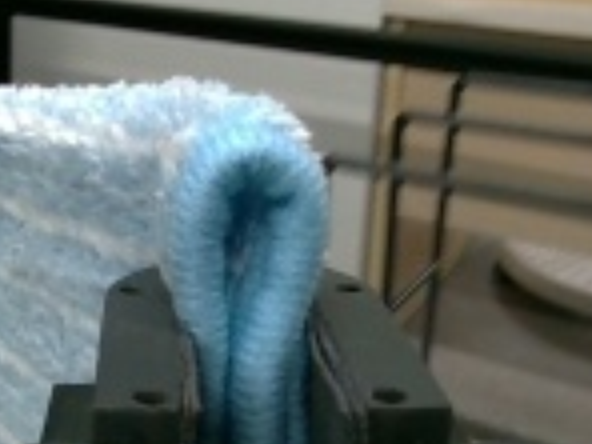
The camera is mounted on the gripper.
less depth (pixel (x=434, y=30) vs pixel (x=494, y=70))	Pixel (x=494, y=70).
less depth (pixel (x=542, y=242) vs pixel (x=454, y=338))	Pixel (x=542, y=242).
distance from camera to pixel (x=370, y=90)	1.57 m.
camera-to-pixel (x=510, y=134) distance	1.51 m.
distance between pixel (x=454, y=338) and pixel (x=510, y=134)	0.52 m.
